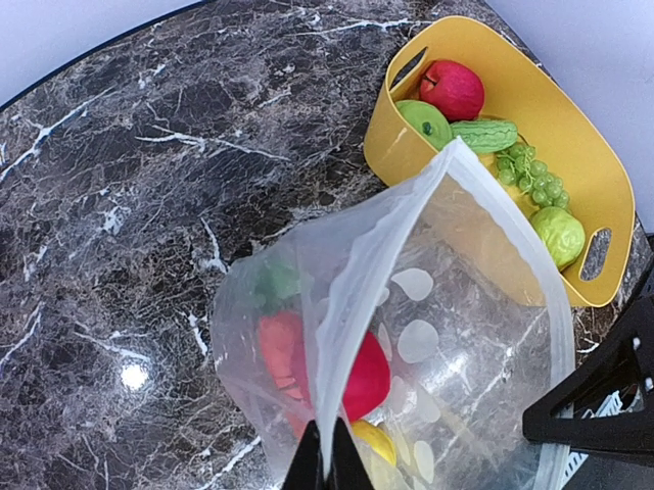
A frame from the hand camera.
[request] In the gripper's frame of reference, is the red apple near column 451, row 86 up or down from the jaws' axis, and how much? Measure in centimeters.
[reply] Up by 11.1 cm.
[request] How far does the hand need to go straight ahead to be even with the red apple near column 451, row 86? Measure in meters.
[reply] 0.322 m.
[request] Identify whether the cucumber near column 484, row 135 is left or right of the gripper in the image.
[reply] Right.
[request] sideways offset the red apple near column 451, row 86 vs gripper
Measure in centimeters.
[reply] Right by 14.3 cm.
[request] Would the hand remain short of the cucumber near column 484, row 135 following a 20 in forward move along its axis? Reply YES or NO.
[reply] NO.
